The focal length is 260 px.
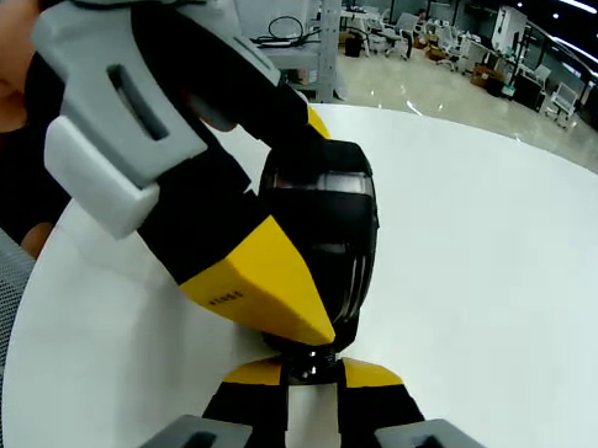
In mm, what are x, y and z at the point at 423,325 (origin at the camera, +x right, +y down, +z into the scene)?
(72, 59, 132)

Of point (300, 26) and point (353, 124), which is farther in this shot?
point (300, 26)

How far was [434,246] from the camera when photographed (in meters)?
0.169

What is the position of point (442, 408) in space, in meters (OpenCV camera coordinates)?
(0.075, 0.099, 0.098)

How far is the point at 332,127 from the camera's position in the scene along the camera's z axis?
0.276 m

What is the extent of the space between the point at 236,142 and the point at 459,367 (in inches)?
10.69

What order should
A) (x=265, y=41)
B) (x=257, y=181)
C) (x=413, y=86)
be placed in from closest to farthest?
(x=257, y=181) < (x=265, y=41) < (x=413, y=86)

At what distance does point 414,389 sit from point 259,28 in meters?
1.019

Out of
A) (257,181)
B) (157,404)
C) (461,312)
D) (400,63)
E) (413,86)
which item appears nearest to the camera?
(157,404)

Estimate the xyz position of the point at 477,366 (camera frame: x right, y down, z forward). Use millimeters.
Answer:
(105, 84, 111)

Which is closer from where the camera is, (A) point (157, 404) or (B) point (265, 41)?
(A) point (157, 404)

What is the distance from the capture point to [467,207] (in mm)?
196

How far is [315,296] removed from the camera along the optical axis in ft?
0.242

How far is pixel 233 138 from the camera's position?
26.2 centimetres

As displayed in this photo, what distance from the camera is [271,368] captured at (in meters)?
0.091

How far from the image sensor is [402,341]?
0.127 m

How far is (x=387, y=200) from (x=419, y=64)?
439.0 centimetres

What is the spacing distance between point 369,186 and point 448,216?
5.57 inches

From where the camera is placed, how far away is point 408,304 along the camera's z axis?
0.464ft

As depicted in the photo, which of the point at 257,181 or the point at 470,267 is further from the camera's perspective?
the point at 257,181

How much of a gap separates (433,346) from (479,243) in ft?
0.323

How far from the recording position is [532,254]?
0.161m

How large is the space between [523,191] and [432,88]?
320.5 centimetres
